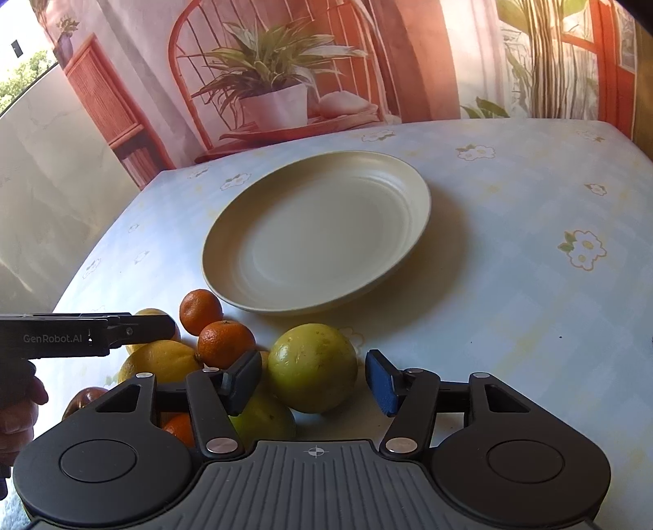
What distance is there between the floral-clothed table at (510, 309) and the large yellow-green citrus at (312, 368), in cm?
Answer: 12.7 centimetres
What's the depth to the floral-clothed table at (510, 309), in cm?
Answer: 15.8 centimetres
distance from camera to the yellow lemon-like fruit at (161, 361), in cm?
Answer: 15.2 centimetres
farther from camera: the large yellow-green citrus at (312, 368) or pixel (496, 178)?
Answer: Pixel (496, 178)
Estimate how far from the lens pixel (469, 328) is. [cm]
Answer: 16.2 centimetres
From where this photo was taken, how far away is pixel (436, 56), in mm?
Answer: 356 millimetres
